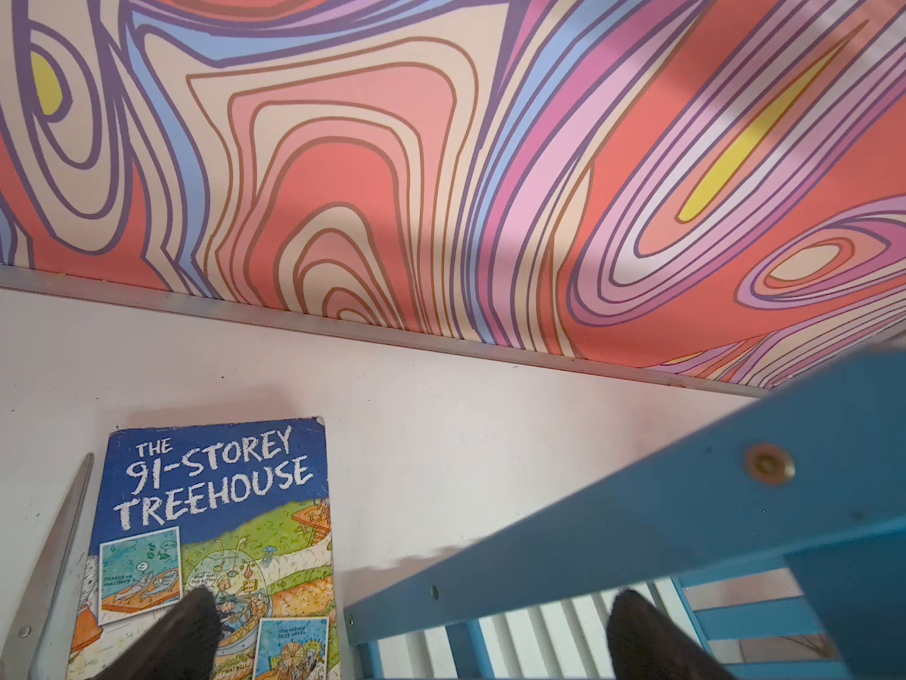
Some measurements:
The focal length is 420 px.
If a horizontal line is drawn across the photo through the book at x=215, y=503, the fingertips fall below it.
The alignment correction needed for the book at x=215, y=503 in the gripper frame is 4.6in left and 3.8in down.
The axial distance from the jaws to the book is 5.3in.
